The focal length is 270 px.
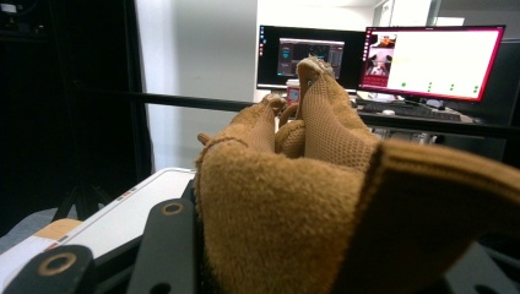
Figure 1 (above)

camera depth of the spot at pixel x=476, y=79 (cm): 127
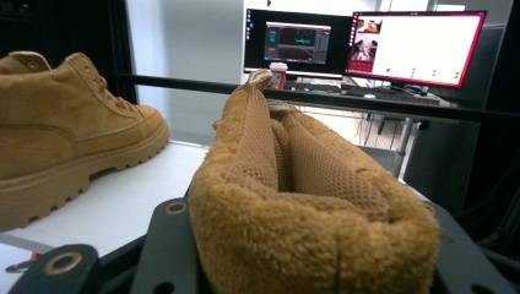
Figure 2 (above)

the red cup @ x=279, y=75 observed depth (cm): 130
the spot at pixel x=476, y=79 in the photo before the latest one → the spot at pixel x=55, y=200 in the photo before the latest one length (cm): 217
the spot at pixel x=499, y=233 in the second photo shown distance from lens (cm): 102
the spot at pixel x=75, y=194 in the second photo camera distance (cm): 29
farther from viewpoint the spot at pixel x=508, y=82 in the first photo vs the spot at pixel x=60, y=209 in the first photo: spot at pixel x=60, y=209 in the first photo
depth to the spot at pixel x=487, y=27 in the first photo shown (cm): 120
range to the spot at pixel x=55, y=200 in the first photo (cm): 135
